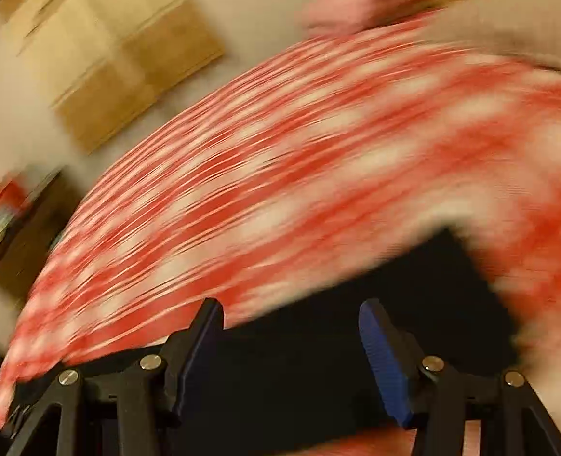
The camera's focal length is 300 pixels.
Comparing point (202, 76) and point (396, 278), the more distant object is point (202, 76).
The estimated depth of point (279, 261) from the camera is 1.1 ft.
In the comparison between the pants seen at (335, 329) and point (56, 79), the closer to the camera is the pants seen at (335, 329).
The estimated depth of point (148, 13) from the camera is 5.2 ft.
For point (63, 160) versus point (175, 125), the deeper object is point (63, 160).
